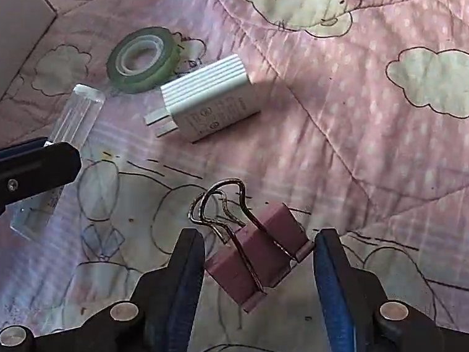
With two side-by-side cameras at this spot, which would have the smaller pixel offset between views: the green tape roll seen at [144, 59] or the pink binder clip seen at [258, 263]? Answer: the green tape roll
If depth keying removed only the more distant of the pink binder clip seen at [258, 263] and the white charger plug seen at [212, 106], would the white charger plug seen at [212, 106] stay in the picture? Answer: no
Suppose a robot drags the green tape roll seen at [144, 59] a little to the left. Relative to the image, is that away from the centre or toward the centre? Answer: away from the centre
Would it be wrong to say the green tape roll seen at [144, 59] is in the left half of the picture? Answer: no
